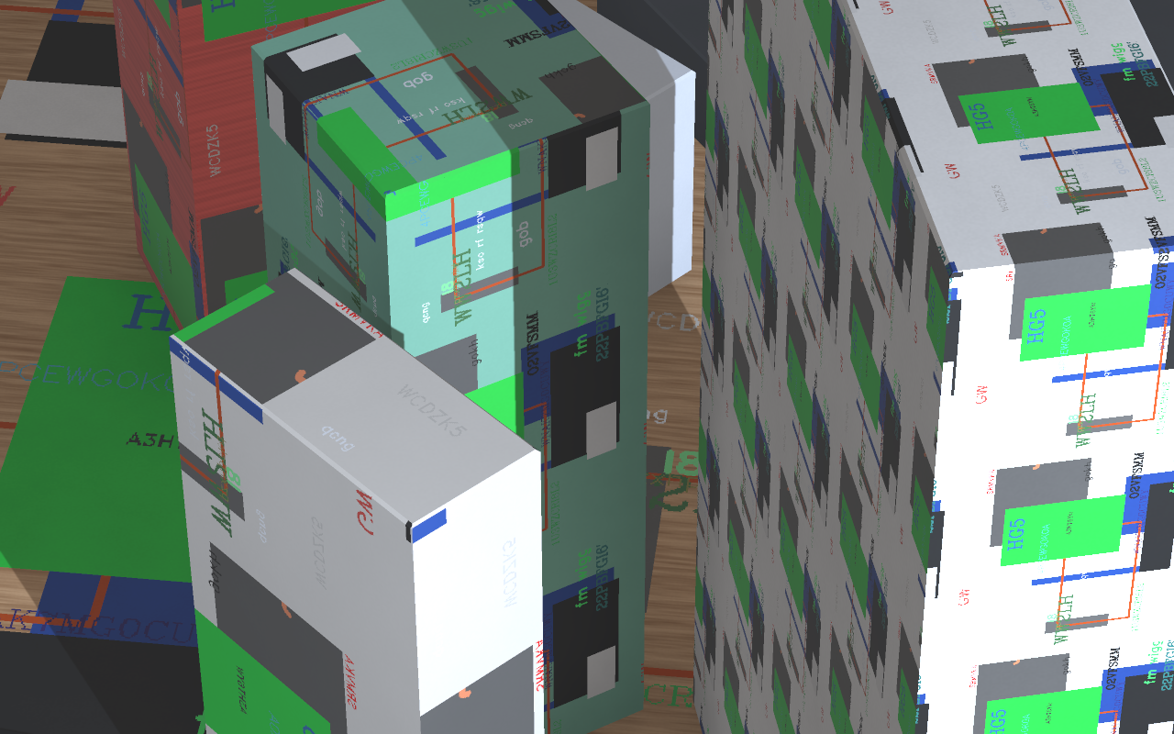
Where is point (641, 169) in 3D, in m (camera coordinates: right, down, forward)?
(0.013, -0.048, 0.945)

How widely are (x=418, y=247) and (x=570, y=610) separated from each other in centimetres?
14.6

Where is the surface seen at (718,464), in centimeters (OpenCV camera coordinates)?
(3.3, 2.5, 98.4)

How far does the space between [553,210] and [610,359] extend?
0.06m

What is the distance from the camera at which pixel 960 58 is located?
755 millimetres

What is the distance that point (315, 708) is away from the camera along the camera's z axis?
3.051 feet

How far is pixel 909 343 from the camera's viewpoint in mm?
747

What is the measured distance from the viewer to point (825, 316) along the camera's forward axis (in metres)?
0.82

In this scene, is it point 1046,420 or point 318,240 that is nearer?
point 1046,420

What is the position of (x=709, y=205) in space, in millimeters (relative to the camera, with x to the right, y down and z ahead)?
(30, -39, 952)

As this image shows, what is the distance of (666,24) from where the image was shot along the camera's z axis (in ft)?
4.12

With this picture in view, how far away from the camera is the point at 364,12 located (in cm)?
96.1

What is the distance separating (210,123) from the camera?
110.9 centimetres

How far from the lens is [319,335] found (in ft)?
2.95

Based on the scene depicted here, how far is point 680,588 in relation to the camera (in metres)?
1.11

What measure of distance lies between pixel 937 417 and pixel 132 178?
517 mm

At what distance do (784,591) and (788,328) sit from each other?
7.5 centimetres

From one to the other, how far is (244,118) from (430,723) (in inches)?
10.80

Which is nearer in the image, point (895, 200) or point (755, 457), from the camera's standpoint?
point (895, 200)

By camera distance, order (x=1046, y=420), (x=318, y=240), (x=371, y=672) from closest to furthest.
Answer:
1. (x=1046, y=420)
2. (x=371, y=672)
3. (x=318, y=240)

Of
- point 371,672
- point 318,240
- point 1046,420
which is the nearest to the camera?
point 1046,420

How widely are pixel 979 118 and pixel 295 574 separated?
23.7 cm
